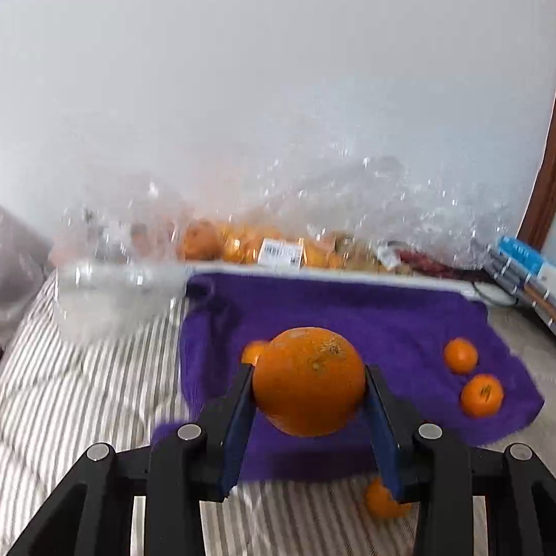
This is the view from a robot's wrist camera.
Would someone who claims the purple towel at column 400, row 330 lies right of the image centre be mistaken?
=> no
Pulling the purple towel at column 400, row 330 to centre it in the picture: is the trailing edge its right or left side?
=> right
